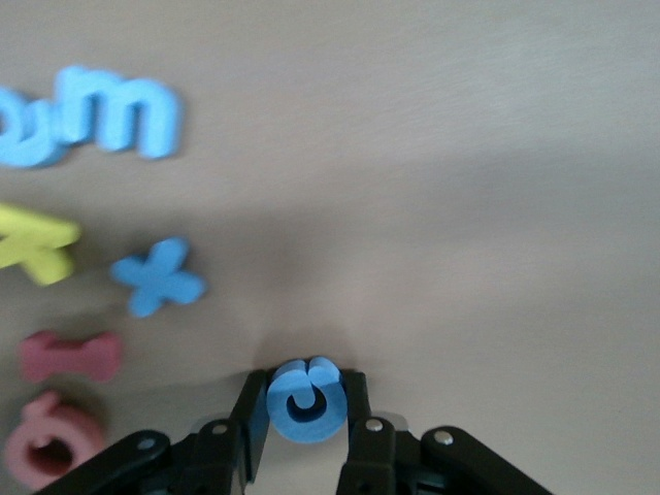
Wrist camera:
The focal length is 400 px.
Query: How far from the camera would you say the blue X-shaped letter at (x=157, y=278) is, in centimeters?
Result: ~14.1 centimeters.
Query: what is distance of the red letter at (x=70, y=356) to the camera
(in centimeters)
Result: ~14.4 centimeters.
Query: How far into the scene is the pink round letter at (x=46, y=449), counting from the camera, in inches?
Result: ~6.1 inches.
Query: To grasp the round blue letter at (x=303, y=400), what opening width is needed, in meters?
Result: ~0.029 meters.
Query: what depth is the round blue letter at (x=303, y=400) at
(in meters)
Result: ~0.142 meters.
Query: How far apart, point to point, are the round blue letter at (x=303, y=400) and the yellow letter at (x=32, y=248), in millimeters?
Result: ~109 millimeters.
